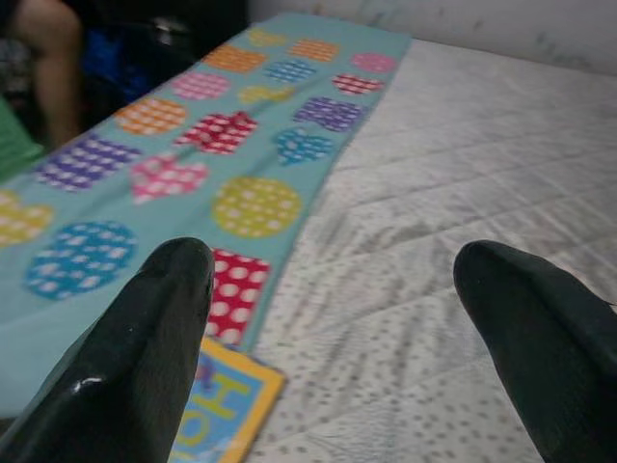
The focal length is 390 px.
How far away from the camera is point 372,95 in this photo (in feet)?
2.972

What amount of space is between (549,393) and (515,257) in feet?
0.094

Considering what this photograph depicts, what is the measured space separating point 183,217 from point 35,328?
221mm

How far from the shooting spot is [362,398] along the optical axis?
1.303 feet

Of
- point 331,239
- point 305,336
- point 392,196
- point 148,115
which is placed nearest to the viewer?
point 305,336

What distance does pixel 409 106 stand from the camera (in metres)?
0.886

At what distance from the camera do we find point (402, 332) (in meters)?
0.456

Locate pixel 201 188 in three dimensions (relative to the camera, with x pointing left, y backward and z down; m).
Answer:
(0.171, -0.614, -0.068)

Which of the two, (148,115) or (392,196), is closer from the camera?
(392,196)

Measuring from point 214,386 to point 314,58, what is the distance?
894mm

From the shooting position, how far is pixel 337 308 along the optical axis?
0.477 metres

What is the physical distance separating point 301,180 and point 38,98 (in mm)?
849

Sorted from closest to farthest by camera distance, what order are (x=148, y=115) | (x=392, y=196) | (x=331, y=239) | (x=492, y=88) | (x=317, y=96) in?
(x=331, y=239) → (x=392, y=196) → (x=148, y=115) → (x=317, y=96) → (x=492, y=88)

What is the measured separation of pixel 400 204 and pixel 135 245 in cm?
39.6

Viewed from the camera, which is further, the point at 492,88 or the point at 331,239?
the point at 492,88

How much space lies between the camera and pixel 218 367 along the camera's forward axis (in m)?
0.400

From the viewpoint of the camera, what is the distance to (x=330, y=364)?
424 millimetres

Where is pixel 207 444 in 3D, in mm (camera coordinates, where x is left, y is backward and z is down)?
(92, -347, 189)

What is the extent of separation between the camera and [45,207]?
1.850 feet

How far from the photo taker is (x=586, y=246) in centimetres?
58.0

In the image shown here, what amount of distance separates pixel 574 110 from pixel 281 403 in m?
0.971

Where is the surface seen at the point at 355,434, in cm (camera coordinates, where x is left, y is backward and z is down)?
(-4.2, -37.1, 19.3)

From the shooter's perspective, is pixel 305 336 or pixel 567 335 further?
pixel 305 336
